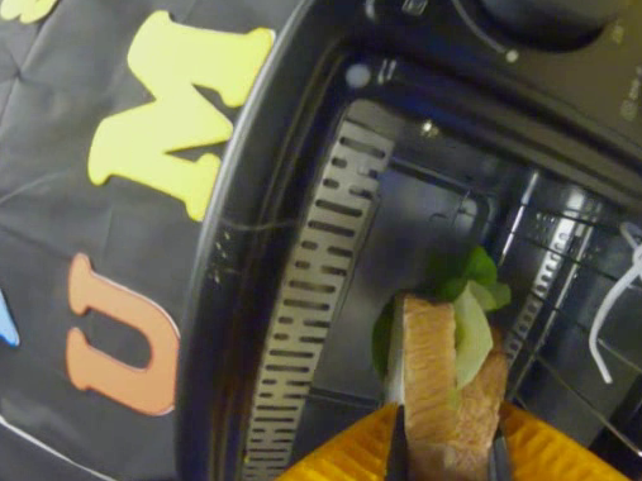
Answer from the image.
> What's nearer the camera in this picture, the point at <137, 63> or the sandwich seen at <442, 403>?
the sandwich seen at <442, 403>
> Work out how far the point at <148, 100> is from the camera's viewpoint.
70.4 centimetres
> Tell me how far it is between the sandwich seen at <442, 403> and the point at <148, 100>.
78.7 centimetres
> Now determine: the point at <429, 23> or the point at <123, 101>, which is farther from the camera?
the point at <123, 101>
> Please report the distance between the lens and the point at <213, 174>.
67.9 centimetres
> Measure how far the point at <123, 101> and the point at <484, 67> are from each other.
82.6 centimetres
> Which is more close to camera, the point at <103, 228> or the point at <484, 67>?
the point at <484, 67>
